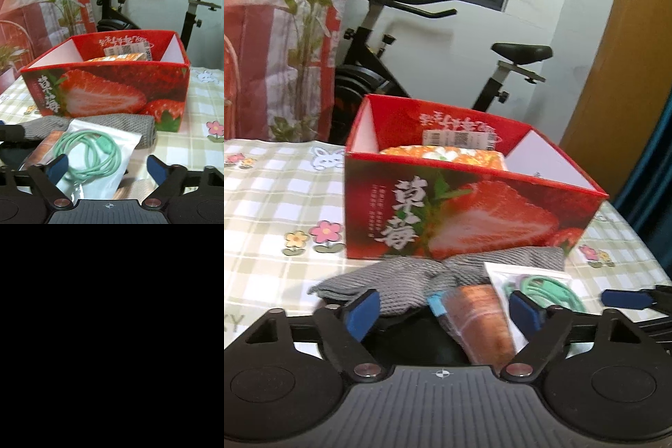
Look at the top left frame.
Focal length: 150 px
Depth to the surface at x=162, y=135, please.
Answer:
approx. 25.8 cm
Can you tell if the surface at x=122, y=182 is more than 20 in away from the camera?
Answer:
no
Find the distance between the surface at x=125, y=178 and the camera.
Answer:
approx. 20.9 cm
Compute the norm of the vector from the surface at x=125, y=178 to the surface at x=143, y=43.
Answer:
approx. 33.3 cm
